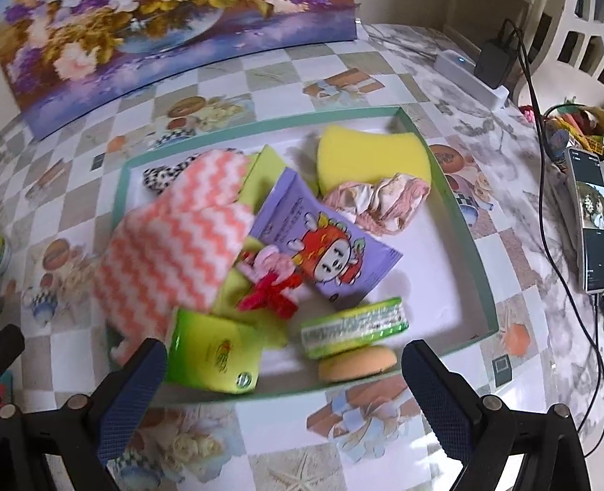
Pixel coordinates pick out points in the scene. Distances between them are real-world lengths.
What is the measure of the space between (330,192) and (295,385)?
144 mm

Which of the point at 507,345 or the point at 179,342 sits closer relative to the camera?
the point at 179,342

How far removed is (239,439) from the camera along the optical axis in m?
0.175

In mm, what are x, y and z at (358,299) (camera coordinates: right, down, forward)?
(40, 38, 200)

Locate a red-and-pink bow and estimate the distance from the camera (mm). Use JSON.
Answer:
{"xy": [270, 282], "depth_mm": 197}

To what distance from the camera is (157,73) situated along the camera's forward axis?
346 mm

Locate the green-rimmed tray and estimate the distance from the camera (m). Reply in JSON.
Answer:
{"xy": [471, 249], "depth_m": 0.203}

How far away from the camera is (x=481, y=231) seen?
0.776ft

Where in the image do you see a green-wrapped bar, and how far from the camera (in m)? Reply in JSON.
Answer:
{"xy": [354, 325], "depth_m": 0.161}

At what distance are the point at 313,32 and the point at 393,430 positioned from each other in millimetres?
500

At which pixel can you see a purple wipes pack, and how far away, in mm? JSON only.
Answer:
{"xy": [318, 245], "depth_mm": 197}

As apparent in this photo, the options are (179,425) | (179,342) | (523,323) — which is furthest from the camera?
(523,323)

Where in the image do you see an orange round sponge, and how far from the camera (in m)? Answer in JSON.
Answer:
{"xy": [356, 362], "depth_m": 0.156}

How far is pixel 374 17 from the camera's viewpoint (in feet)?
1.337

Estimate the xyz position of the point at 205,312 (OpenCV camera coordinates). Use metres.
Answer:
(-0.065, 0.045, 0.183)

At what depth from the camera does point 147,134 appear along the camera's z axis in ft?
0.995

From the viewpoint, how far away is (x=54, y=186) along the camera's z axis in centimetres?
28.6

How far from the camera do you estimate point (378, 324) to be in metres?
0.161

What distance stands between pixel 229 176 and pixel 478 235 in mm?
223

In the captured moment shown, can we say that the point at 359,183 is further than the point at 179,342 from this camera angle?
Yes

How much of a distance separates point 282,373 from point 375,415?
0.077m

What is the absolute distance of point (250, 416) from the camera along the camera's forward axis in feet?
0.598

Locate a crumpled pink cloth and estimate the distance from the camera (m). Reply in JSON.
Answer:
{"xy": [379, 203], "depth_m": 0.201}
